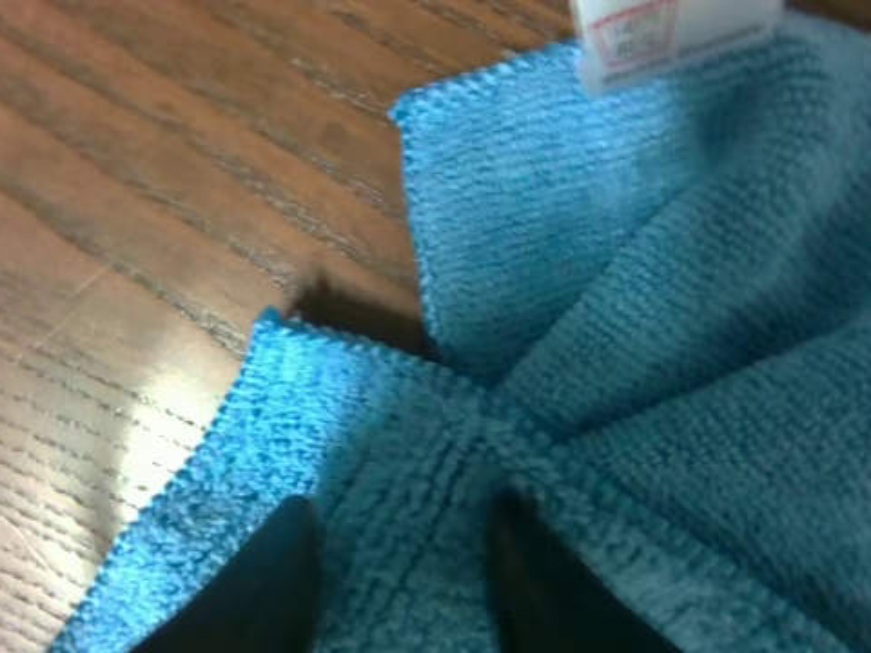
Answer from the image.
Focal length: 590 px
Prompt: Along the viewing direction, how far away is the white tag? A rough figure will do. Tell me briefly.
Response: It's roughly 9 cm from the lens.

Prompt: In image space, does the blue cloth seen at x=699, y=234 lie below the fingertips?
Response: No.

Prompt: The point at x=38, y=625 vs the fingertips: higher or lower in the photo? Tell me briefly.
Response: The point at x=38, y=625 is lower in the photo.

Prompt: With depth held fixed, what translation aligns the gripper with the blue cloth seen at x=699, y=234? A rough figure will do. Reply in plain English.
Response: Needs 5 cm right and 5 cm up to point at the blue cloth.

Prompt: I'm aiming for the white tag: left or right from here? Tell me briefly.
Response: Confirmed: right.

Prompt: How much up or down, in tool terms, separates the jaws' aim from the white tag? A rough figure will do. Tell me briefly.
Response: Shift 7 cm up to line up.

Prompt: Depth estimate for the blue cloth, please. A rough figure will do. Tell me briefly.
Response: The blue cloth sits about 9 cm away.

